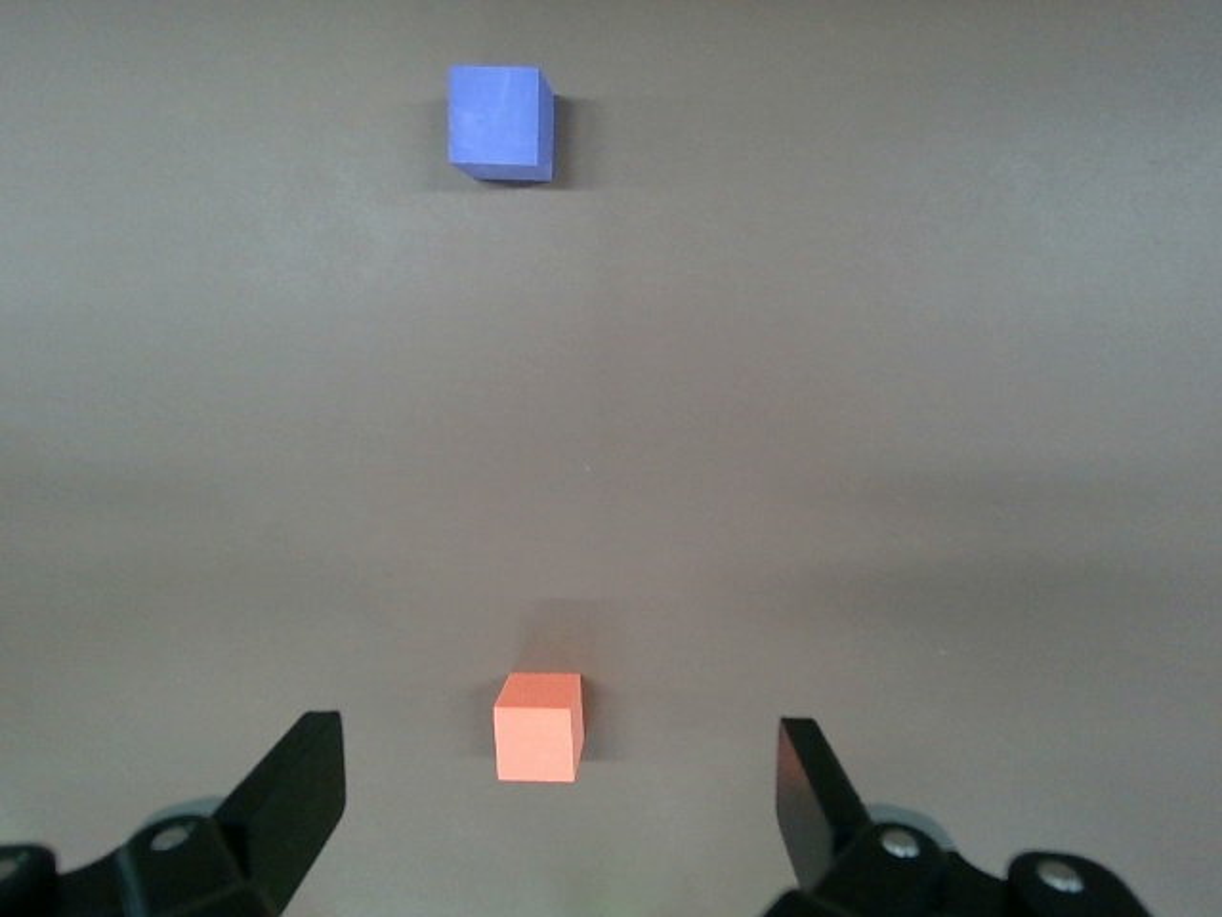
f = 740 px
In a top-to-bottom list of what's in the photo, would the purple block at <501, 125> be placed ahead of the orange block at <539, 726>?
yes

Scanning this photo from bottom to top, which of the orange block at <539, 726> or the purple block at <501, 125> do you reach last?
the purple block

